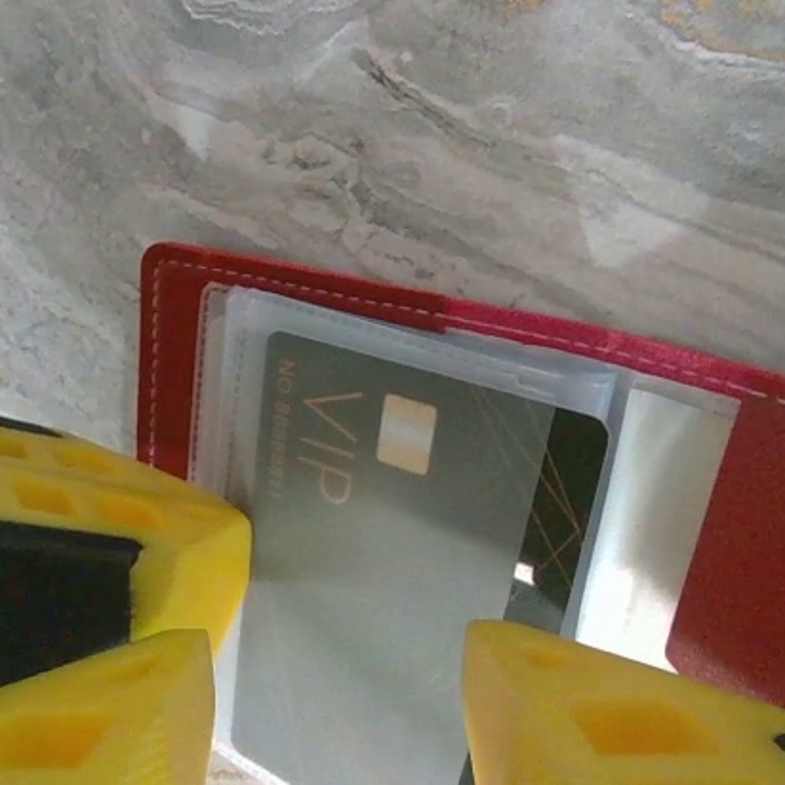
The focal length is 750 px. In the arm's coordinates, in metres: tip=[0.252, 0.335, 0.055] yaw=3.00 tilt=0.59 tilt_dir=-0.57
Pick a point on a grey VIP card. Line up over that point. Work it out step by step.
Grey VIP card: at (397, 471)
Going straight down, the gripper lands at: (430, 570)
Offset right in the image ~ -0.005 m
Offset up in the image ~ 0.015 m
Image right, in the arm's axes = (cos(yaw), sin(yaw)) = (cos(3.00), sin(3.00)) = (-0.990, 0.141)
Image up, in the arm's axes = (-sin(yaw), cos(yaw)) = (-0.141, -0.990)
Move = offset right * image right + offset up * image up = -0.005 * (-0.990, 0.141) + 0.015 * (-0.141, -0.990) = (0.003, -0.016) m
Goal = tip + move = (0.252, 0.335) + (0.003, -0.016) = (0.255, 0.319) m
Length of the move = sqrt(0.003**2 + (-0.016)**2) = 0.016 m
Lined up before the move (within 0.02 m)? 0.016 < 0.02, so yes
